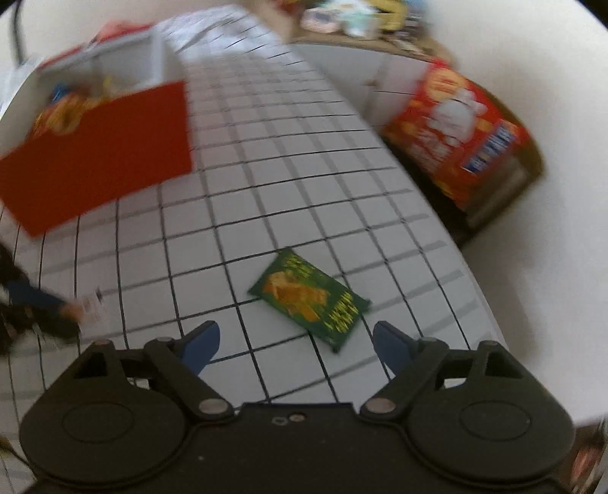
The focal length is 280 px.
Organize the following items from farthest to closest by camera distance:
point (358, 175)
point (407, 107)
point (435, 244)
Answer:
point (407, 107) → point (358, 175) → point (435, 244)

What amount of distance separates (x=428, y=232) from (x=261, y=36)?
56.0cm

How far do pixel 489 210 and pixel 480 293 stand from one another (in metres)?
0.597

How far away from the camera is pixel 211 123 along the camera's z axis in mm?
311

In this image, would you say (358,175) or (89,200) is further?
(358,175)

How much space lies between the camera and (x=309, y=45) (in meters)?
0.493

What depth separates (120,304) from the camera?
0.192m

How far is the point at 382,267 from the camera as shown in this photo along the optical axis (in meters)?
0.252

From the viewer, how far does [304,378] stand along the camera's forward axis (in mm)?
194

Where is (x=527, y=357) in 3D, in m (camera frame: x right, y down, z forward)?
(0.800, 0.343, 0.706)

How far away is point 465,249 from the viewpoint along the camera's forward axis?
2.841ft

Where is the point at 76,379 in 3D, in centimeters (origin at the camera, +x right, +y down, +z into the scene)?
(-6.1, 3.3, 5.4)

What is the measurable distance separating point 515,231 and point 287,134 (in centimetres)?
78.0

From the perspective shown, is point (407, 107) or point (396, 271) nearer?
point (396, 271)

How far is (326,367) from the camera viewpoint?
20.1 centimetres

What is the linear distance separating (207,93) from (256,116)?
0.098m

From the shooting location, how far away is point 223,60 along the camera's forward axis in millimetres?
410
